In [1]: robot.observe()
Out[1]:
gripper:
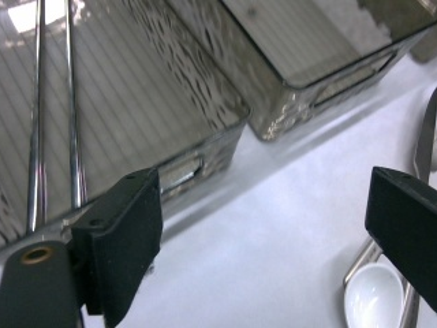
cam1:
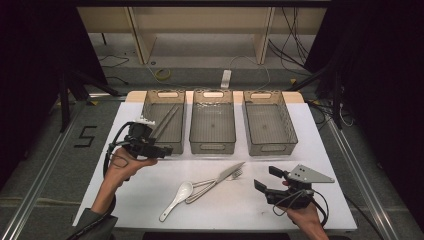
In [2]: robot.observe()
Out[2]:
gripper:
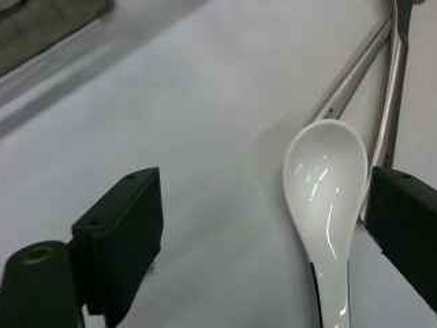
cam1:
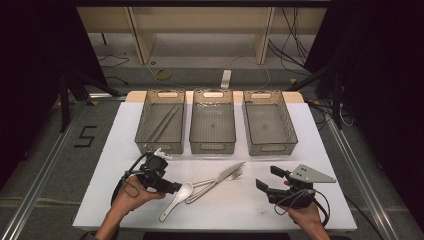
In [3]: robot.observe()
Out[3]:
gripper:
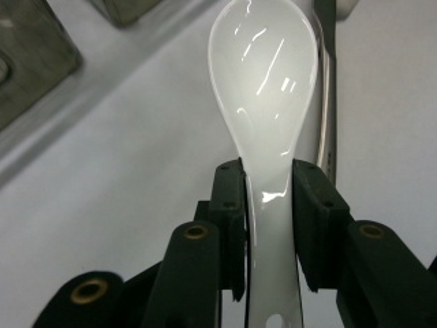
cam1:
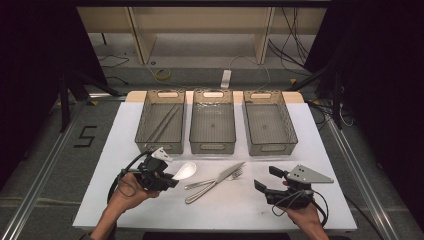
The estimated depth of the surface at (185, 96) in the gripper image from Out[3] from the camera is 19.4cm.
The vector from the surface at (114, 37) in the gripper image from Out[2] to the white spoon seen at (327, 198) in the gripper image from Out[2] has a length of 13.8cm.
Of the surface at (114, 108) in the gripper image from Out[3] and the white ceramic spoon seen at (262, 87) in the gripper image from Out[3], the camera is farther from the surface at (114, 108) in the gripper image from Out[3].
